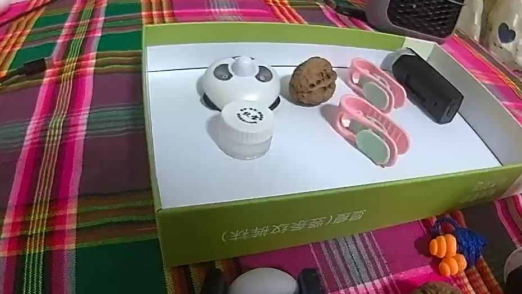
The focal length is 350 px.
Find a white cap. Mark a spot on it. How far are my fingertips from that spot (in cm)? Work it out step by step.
Where the fingertips would meet: pixel (260, 281), depth ≈ 13.1 cm
White cap: pixel (246, 124), depth ≈ 16.0 cm
Forward = object depth − fingertip depth = 16.0 − 13.1 = 2.9 cm
Right of the fingertips ≈ -0.6 cm
Down from the fingertips ≈ -6.6 cm
Total distance = √(forward² + right² + down²) = √(2.9² + (-0.6)² + (-6.6)²) = 7.2 cm
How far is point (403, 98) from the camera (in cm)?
22.0
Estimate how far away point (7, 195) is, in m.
0.136
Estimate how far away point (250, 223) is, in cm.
11.8
